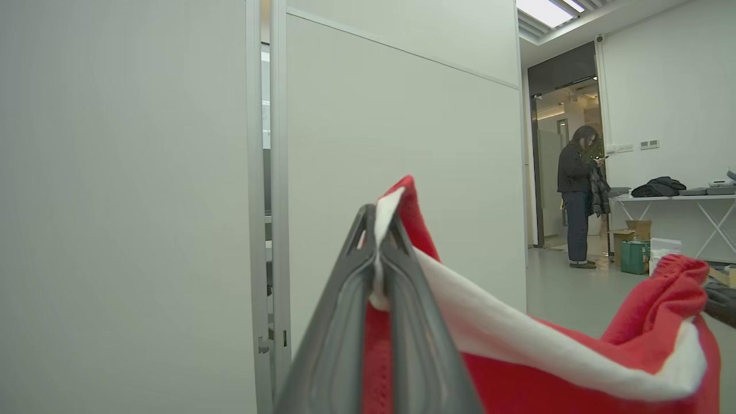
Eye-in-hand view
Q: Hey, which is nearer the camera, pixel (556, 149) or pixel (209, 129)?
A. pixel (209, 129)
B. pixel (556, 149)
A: A
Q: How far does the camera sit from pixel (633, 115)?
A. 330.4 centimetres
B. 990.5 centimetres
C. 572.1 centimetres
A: A
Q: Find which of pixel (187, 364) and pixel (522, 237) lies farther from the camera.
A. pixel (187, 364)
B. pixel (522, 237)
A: B
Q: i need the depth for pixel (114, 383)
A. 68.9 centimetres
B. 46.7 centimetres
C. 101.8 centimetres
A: B
